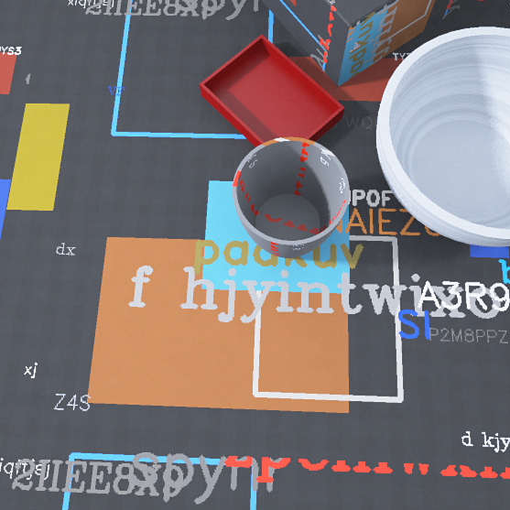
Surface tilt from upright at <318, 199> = 14 degrees
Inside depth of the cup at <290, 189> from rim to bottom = 4.4 cm
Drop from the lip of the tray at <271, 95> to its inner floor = 0.9 cm
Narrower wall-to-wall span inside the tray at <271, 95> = 4.5 cm
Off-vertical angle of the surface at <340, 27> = 0 degrees
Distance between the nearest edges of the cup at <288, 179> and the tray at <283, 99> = 1.3 cm
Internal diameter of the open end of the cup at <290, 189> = 4.8 cm
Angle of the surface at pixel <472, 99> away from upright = 42 degrees
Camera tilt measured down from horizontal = 73 degrees
